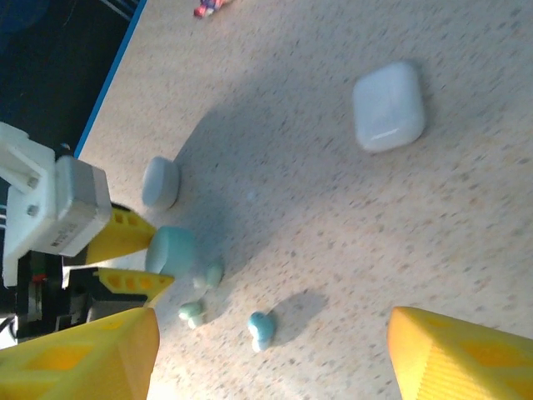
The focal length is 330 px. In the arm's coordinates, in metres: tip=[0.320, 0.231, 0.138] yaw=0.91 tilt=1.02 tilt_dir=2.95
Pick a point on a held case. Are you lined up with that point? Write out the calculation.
Held case: pixel (171, 251)
Spot straight below the gripper: (402, 333)
Error right in the image ≈ -0.146 m
Error up in the image ≈ 0.060 m
Image right, in the arm's axes = (cos(yaw), sin(yaw)) = (cos(0.91), sin(0.91)) = (0.614, 0.790)
Image up, in the arm's axes = (-sin(yaw), cos(yaw)) = (-0.790, 0.614)
Move = error right × image right + error up × image up = -0.146 × (0.614, 0.790) + 0.060 × (-0.790, 0.614) = (-0.137, -0.079) m
Target = tip + move = (0.320, 0.231) + (-0.137, -0.079) = (0.183, 0.152) m
Distance to move = √((-0.137)² + (-0.079)²) = 0.158 m
Lined up (within 0.02 m)? 0.158 ≥ 0.02, so no
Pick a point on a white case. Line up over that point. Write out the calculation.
White case: pixel (387, 105)
Spot straight below the gripper: (402, 333)
Error right in the image ≈ 0.020 m, ignoring height (the point only appears left of the landing spot because of the viewpoint)
Error up in the image ≈ 0.134 m
Image right, in the arm's axes = (cos(yaw), sin(yaw)) = (cos(0.91), sin(0.91)) = (0.614, 0.790)
Image up, in the arm's axes = (-sin(yaw), cos(yaw)) = (-0.790, 0.614)
Move = error right × image right + error up × image up = 0.020 × (0.614, 0.790) + 0.134 × (-0.790, 0.614) = (-0.094, 0.098) m
Target = tip + move = (0.320, 0.231) + (-0.094, 0.098) = (0.226, 0.329) m
Distance to move = √((-0.094)² + 0.098²) = 0.136 m
Lined up before moving (within 0.02 m)? 0.136 ≥ 0.02, so no
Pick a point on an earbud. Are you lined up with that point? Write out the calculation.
Earbud: pixel (260, 329)
Spot straight below the gripper: (402, 333)
Error right in the image ≈ -0.095 m
Error up in the image ≈ 0.003 m
Image right, in the arm's axes = (cos(yaw), sin(yaw)) = (cos(0.91), sin(0.91)) = (0.614, 0.790)
Image up, in the arm's axes = (-sin(yaw), cos(yaw)) = (-0.790, 0.614)
Move = error right × image right + error up × image up = -0.095 × (0.614, 0.790) + 0.003 × (-0.790, 0.614) = (-0.061, -0.073) m
Target = tip + move = (0.320, 0.231) + (-0.061, -0.073) = (0.259, 0.158) m
Distance to move = √((-0.061)² + (-0.073)²) = 0.095 m
Lined up (within 0.02 m)? 0.095 ≥ 0.02, so no
